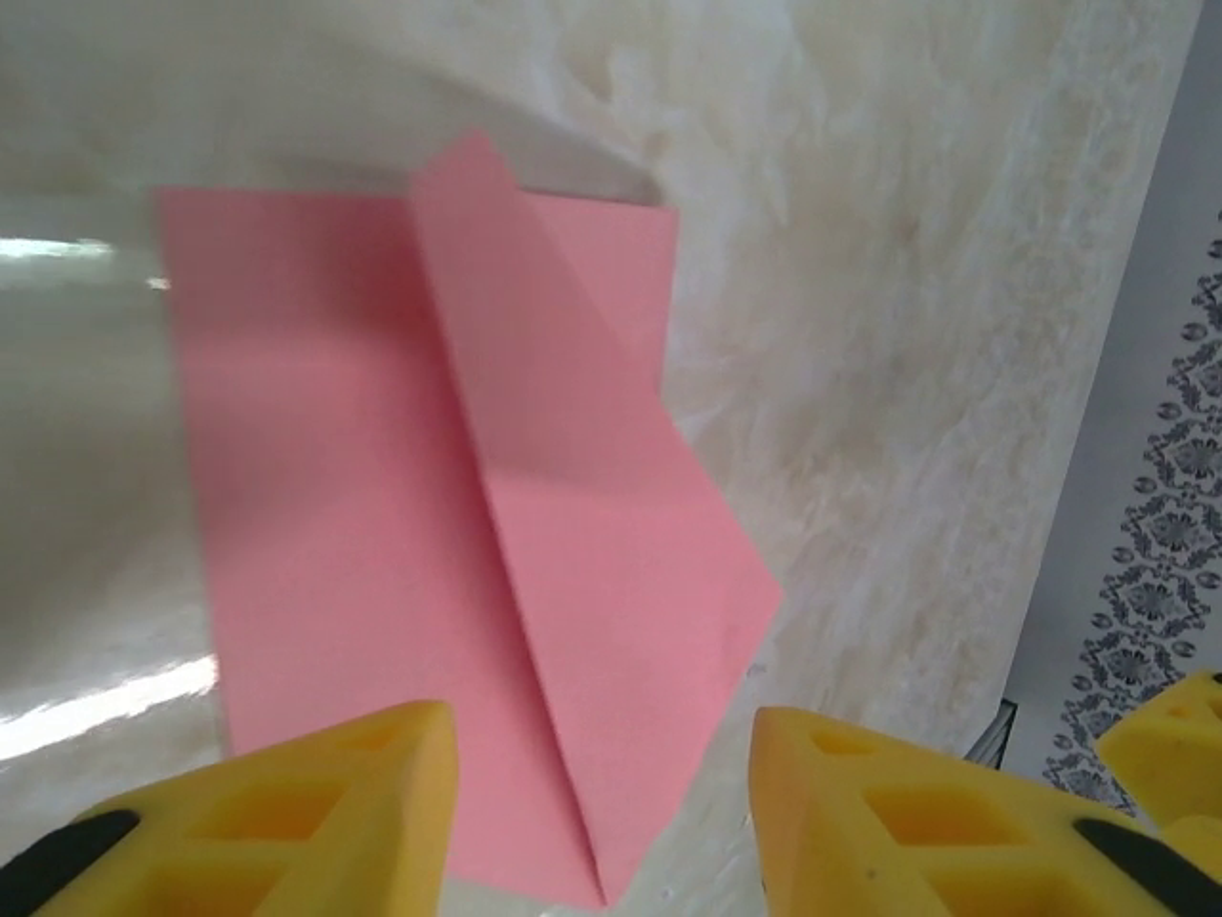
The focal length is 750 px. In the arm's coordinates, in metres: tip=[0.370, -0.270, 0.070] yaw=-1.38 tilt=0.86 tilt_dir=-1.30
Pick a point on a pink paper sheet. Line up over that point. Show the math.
Pink paper sheet: at (461, 507)
Where the gripper would land: (365, 588)
Error right in the picture ≈ 0.021 m
Error up in the picture ≈ 0.008 m
Picture right, in the arm's axes = (cos(yaw), sin(yaw)) = (cos(-1.38), sin(-1.38)) = (0.190, -0.982)
Picture up, in the arm's axes = (-sin(yaw), cos(yaw)) = (0.982, 0.190)
Move = error right × picture right + error up × picture up = 0.021 × (0.190, -0.982) + 0.008 × (0.982, 0.190) = (0.012, -0.019) m
New position = tip + move = (0.370, -0.270) + (0.012, -0.019) = (0.382, -0.289) m
Length of the move = √(0.012² + (-0.019)²) = 0.022 m
Lined up before moving (within 0.02 m)? 0.022 ≥ 0.02, so no
